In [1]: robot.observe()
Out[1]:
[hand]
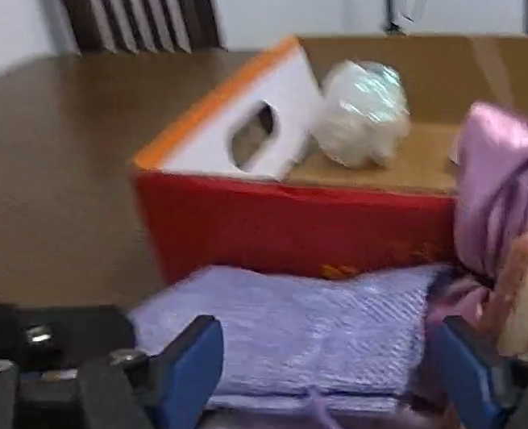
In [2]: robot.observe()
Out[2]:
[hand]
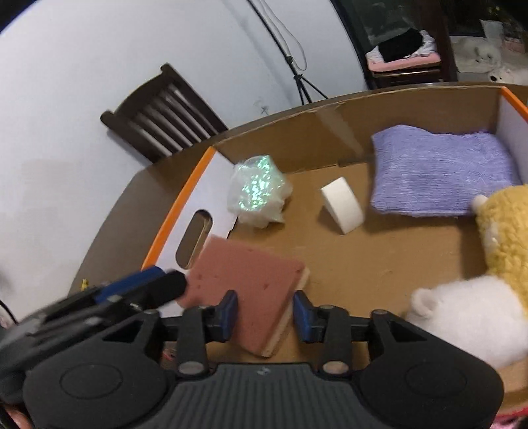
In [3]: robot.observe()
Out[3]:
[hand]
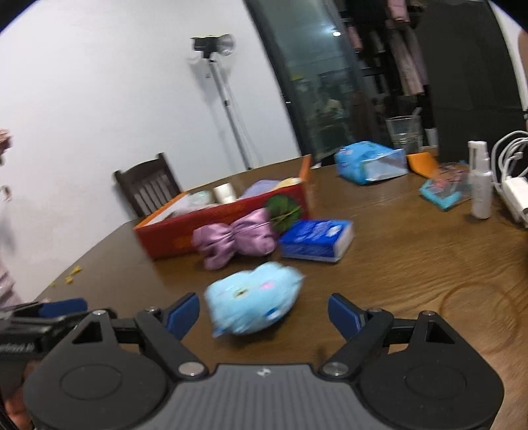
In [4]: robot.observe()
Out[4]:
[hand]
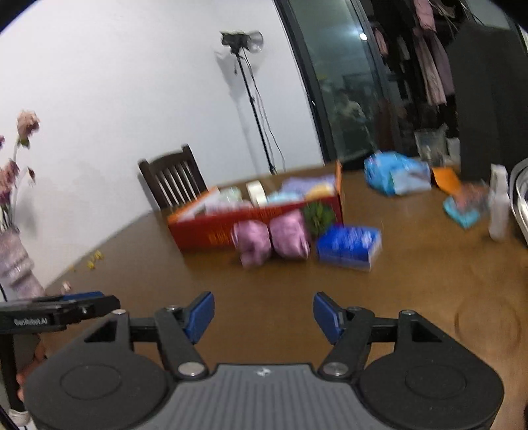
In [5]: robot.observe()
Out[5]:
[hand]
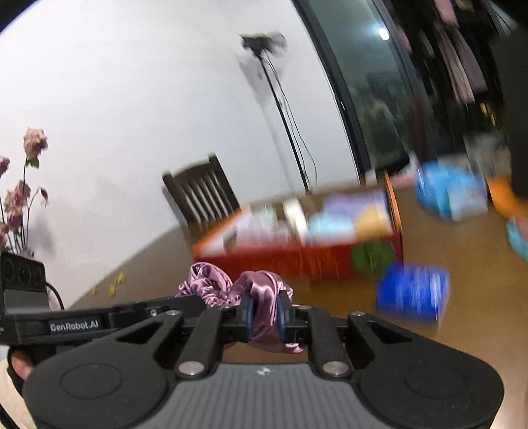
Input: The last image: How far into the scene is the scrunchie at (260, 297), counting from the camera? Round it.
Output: 13 cm.
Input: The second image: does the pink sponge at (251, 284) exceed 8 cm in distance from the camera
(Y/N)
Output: Y.
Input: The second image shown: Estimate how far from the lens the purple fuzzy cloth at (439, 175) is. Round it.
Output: 14 cm.
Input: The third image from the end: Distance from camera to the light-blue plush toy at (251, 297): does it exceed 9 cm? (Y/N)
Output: Y.
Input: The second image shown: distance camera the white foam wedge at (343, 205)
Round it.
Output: 18 cm.
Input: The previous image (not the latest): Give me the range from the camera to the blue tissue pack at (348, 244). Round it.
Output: 29 cm.
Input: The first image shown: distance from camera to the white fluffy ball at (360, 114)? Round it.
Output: 36 cm.
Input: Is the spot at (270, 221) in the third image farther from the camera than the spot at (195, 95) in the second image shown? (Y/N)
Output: N.
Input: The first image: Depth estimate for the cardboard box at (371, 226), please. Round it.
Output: 23 cm.
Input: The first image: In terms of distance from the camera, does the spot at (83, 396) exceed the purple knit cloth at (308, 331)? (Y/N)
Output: N.
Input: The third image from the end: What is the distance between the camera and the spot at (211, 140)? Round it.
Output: 181 cm.
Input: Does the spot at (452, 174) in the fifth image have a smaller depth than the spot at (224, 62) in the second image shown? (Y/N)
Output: Y.
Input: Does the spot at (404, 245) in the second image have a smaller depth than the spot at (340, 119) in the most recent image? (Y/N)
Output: Y.
